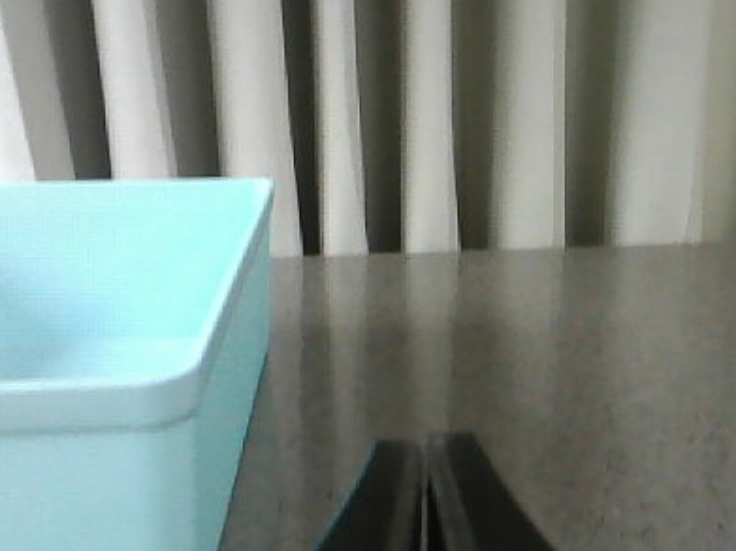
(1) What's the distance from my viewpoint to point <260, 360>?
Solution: 53.7 centimeters.
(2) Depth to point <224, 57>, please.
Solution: 75.7 centimeters.
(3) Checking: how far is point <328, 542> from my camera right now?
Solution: 8.9 centimeters.
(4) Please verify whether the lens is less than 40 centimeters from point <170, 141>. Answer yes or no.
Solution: No.
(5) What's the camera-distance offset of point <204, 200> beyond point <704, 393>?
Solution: 8.0 centimeters.
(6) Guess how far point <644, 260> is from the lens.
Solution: 74.4 centimeters.
